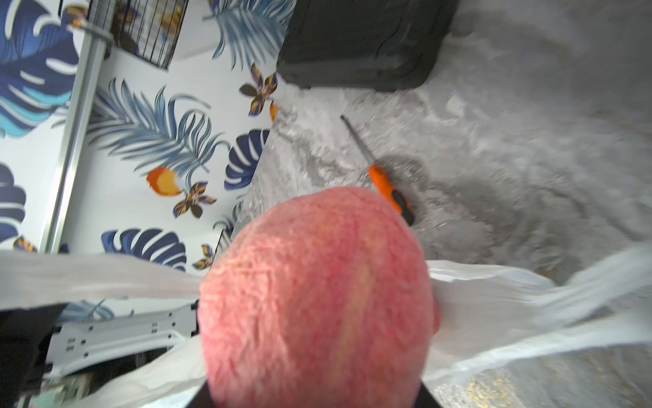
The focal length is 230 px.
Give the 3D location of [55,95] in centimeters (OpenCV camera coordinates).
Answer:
(-52.3, -19.5, 41.5)

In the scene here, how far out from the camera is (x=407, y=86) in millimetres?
366

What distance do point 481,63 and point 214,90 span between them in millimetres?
576

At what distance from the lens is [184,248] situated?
2.269ft

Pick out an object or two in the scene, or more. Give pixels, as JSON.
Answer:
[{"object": "orange-handled screwdriver", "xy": [385, 189]}]

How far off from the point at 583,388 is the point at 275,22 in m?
0.816

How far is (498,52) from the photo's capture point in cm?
30.7

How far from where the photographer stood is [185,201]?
2.105 feet

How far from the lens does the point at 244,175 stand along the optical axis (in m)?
0.721

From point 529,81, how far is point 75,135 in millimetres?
760

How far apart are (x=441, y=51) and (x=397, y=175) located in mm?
184

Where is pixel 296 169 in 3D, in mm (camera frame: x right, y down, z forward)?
(-74, -78, 551)

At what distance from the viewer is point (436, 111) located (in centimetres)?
34.8

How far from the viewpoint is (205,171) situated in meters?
0.644

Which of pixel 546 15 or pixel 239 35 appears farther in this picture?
pixel 239 35

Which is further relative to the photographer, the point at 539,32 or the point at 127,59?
the point at 127,59

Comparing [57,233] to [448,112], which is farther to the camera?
[57,233]

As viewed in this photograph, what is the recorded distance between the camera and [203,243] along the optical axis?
0.722 m
